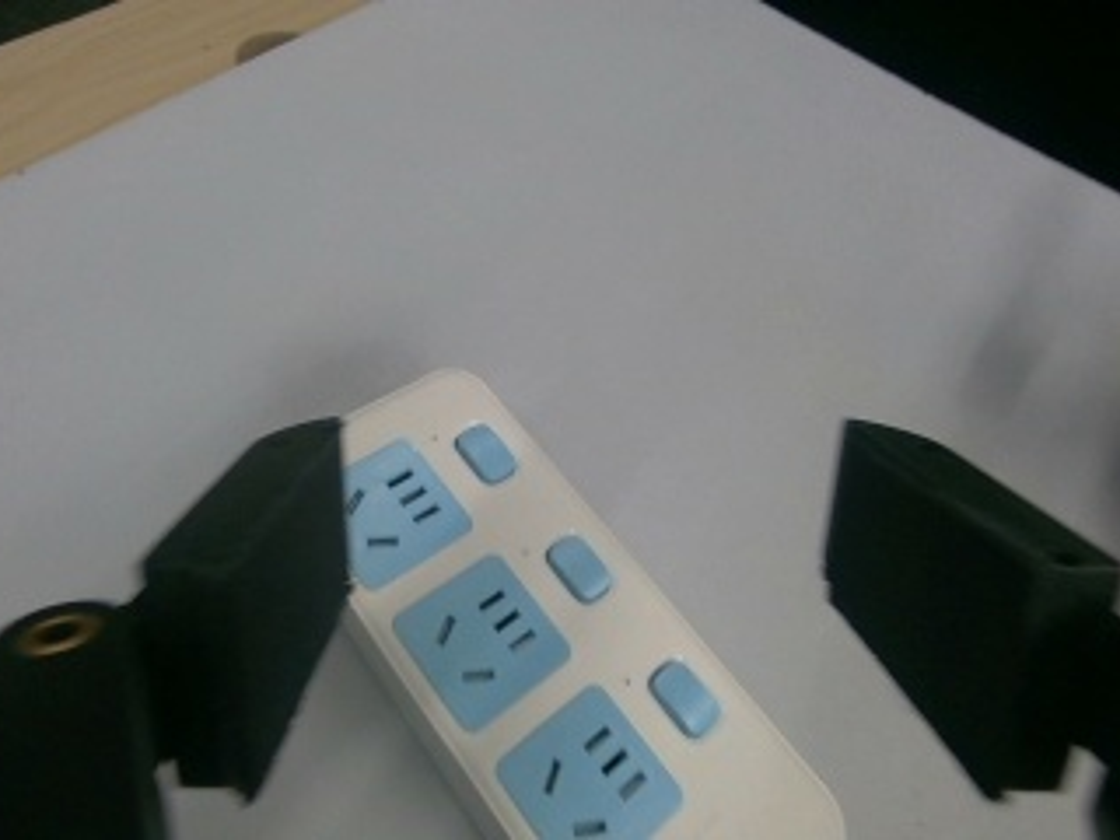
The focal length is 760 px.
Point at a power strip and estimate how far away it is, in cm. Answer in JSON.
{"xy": [596, 733], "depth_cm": 18.2}
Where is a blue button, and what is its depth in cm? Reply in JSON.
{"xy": [694, 708], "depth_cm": 19.0}
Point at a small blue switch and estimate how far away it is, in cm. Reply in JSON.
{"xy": [488, 456], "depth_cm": 21.6}
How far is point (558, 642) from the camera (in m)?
0.19
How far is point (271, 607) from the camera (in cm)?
7.4
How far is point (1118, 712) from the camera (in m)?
0.07
